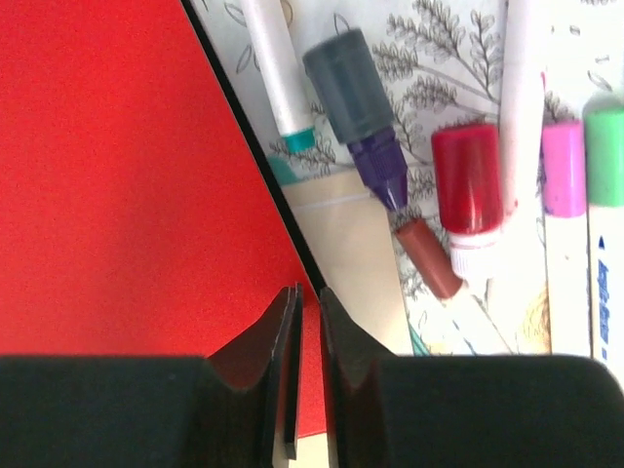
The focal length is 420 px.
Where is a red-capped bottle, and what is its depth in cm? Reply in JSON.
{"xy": [466, 145], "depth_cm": 12.8}
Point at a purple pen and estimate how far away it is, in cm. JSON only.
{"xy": [339, 67], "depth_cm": 12.5}
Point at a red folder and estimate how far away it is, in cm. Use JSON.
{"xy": [96, 243], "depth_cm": 16.3}
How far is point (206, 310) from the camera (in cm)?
16.2
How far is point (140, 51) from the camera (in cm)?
14.1
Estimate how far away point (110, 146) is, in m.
0.151
